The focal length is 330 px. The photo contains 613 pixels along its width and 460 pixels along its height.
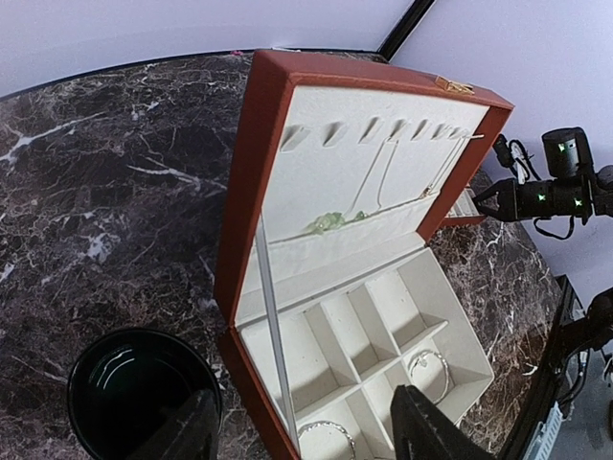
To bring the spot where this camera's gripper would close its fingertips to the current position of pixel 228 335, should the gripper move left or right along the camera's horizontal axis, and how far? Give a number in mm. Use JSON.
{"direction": "left", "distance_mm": 52}

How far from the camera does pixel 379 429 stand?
24.3cm

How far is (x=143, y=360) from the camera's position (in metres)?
0.217

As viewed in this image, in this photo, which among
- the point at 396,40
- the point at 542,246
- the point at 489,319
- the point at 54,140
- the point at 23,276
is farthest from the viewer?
the point at 396,40

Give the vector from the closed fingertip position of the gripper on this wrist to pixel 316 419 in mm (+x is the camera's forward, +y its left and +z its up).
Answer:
(164, -13, -111)

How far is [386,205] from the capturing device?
261 millimetres

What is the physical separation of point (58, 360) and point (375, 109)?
28.4 cm

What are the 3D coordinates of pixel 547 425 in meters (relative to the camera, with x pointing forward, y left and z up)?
(0.360, -0.404, -0.315)

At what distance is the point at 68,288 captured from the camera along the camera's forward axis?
0.226 meters

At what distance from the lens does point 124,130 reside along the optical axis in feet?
1.051

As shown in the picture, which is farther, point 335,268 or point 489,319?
point 489,319

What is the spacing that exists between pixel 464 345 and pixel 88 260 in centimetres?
38.0

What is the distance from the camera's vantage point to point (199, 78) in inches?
16.09

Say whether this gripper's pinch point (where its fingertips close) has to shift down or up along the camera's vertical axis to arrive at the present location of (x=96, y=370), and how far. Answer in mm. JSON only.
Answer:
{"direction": "down", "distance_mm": 33}

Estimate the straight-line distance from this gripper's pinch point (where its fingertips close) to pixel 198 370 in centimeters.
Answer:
11.8

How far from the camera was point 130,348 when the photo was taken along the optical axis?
0.629 feet

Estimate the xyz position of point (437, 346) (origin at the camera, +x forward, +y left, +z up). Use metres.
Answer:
(0.339, -0.159, -0.132)

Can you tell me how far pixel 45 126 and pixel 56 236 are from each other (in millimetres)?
144

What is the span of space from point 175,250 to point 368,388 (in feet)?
0.729

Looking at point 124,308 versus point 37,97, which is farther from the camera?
point 37,97

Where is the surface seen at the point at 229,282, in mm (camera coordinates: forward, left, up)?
(190, 41, -30)

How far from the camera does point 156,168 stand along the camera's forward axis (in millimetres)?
315

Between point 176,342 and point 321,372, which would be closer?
point 176,342

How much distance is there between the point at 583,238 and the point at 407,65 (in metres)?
0.611

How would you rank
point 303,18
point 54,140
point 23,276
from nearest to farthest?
point 23,276
point 54,140
point 303,18

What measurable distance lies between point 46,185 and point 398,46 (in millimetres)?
826

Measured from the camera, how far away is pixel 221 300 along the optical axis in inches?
8.27
